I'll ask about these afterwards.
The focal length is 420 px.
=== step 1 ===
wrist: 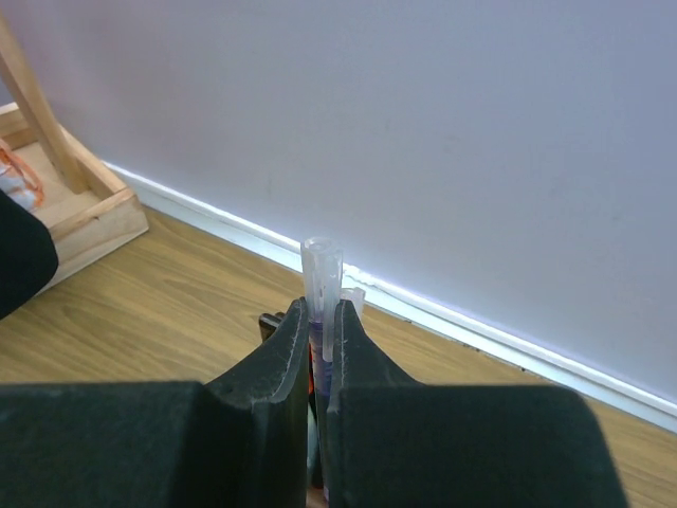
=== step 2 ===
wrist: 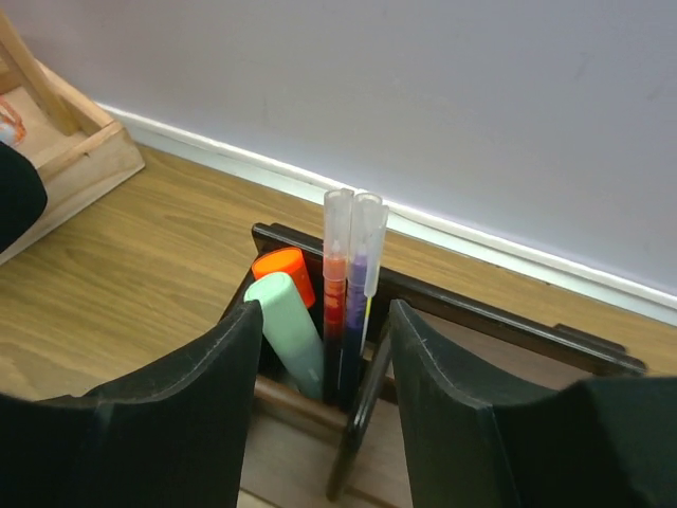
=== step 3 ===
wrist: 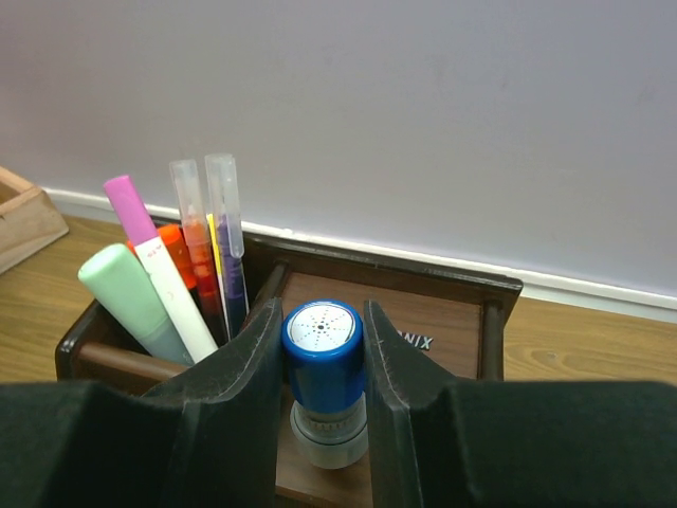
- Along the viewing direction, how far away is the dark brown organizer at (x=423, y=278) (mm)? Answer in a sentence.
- The depth is 192 millimetres.
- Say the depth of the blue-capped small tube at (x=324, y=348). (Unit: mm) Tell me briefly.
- Maybe 113 millimetres.
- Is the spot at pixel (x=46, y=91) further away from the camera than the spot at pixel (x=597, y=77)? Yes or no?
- yes
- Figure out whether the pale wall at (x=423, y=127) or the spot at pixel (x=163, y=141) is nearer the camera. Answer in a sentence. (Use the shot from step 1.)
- That would be the pale wall at (x=423, y=127).
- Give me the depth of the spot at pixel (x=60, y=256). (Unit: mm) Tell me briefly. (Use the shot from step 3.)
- Depth: 411 millimetres.
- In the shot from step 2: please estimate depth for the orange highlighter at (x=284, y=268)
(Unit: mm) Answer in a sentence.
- It's 201 millimetres away.
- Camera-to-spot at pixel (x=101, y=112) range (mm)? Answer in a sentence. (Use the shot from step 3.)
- It's about 412 millimetres away.
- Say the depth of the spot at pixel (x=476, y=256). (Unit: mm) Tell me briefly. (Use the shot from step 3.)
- Roughly 399 millimetres.
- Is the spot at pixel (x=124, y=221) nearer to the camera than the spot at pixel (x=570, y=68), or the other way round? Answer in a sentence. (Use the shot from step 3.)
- The spot at pixel (x=124, y=221) is closer to the camera.
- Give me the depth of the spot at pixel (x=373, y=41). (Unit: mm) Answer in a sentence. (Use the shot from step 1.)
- Its depth is about 287 millimetres.
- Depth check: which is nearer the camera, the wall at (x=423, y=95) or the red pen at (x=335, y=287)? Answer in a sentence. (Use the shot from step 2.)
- The red pen is nearer the lens.
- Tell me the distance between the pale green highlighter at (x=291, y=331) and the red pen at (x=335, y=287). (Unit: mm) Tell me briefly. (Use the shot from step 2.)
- About 30 millimetres, straight-line.
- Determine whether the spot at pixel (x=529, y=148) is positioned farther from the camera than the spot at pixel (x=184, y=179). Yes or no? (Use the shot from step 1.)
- no
